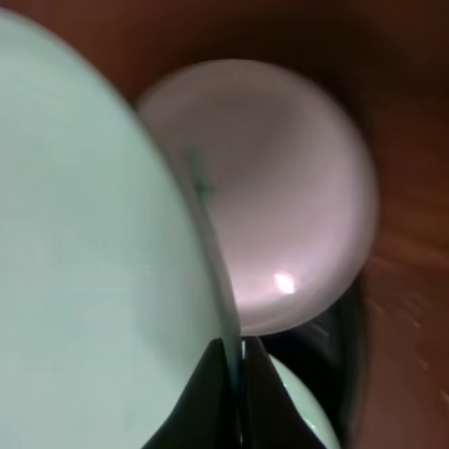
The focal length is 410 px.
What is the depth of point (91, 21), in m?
0.350
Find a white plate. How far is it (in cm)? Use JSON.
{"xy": [288, 187], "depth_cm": 28.8}
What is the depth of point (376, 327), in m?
0.292
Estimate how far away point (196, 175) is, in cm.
30.0
